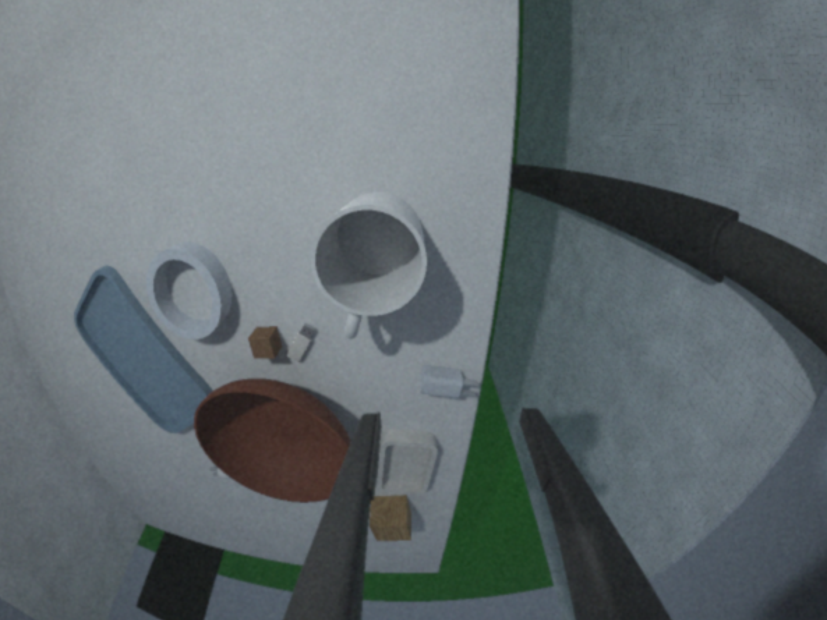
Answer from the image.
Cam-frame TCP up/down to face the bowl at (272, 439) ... down
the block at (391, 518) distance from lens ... 0.415 meters
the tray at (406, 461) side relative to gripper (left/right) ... left
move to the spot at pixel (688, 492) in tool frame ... right: 0.338 meters, down: 0.241 meters and forward: 0.064 meters
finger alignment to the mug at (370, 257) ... left: 0.052 meters and up: 0.011 meters
